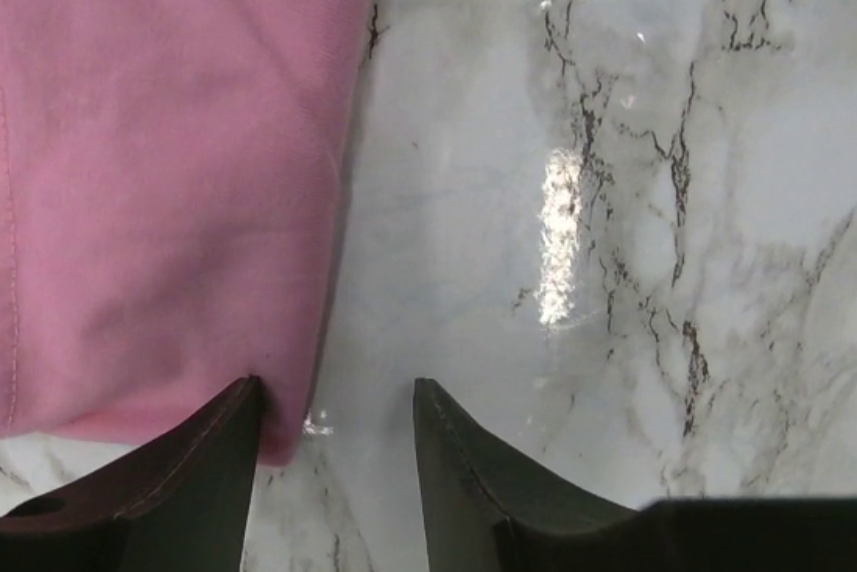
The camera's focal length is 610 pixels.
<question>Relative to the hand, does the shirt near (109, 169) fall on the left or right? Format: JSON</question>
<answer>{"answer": "left"}</answer>
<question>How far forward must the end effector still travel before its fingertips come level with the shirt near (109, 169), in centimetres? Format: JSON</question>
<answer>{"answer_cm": 1.7}</answer>
